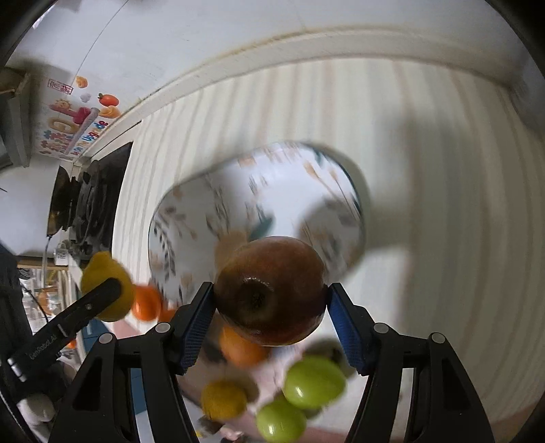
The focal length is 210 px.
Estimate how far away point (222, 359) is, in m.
0.23
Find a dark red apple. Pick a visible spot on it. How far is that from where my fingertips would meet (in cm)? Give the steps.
Where the fingertips would meet: pixel (272, 290), depth ≈ 12.9 cm
Dark red apple: pixel (269, 289), depth ≈ 9.1 cm
Ahead = object depth - fingertip depth = 9.1 - 12.9 = -3.8 cm
Right of the fingertips ≈ -0.2 cm
Down from the fingertips ≈ -1.1 cm
Distance = √(ahead² + right² + down²) = √((-3.8)² + (-0.2)² + (-1.1)²) = 4.0 cm
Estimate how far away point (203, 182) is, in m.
0.24
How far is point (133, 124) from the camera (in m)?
0.42
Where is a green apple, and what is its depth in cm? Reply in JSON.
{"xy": [315, 380], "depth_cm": 13.7}
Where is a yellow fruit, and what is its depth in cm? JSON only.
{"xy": [103, 266], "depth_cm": 13.9}
